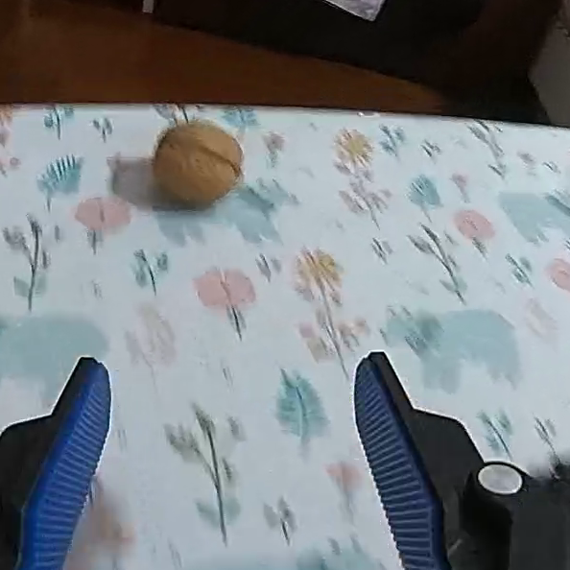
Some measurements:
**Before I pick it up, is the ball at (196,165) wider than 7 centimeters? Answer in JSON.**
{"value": false}

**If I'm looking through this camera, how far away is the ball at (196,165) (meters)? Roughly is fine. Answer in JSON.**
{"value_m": 0.24}

